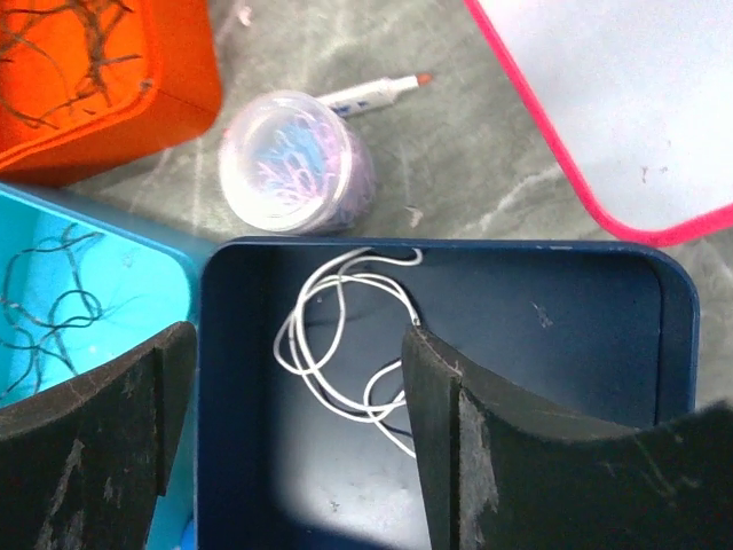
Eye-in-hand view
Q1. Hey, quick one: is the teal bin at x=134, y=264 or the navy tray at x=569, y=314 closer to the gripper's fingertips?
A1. The navy tray

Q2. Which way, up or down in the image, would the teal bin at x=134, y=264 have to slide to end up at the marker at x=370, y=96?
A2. Up

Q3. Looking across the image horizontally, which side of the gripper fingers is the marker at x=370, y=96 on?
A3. Right

